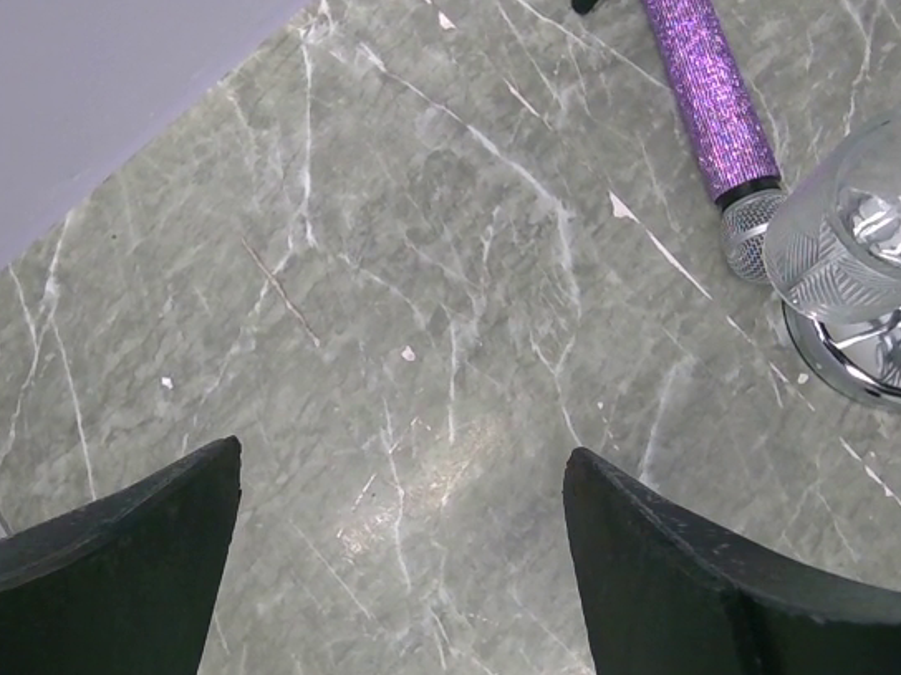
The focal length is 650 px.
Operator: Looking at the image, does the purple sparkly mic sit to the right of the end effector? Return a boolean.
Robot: True
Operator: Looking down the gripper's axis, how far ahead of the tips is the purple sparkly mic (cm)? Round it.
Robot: Around 33 centimeters to go.
